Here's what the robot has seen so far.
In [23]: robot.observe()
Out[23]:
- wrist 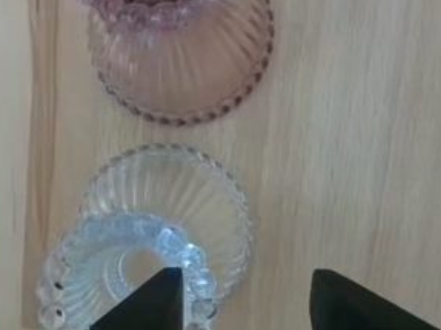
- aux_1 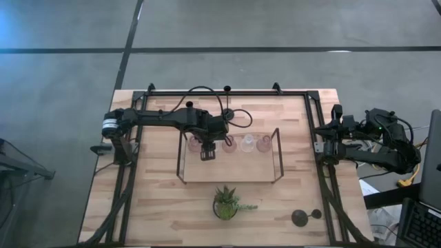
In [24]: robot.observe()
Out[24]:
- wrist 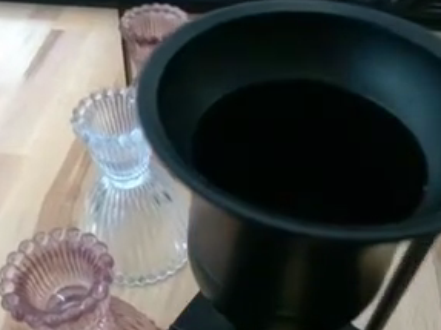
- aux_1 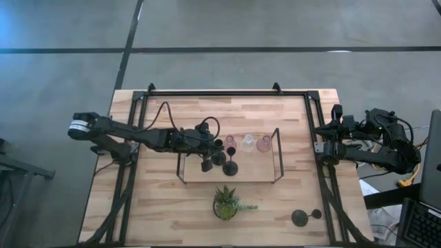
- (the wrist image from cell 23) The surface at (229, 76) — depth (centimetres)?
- It's roughly 17.9 centimeters from the lens.
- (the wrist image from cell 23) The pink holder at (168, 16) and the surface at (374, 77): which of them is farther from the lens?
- The surface at (374, 77) is more distant.
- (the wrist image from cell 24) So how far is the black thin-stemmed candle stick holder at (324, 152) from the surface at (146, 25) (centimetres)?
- Approximately 21.8 centimeters.
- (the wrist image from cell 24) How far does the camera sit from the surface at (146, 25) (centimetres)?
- 28.2 centimeters or so.
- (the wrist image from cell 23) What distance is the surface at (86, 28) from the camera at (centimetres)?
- It's roughly 23.4 centimeters from the lens.
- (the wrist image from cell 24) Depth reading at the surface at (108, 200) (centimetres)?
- Around 24.4 centimeters.
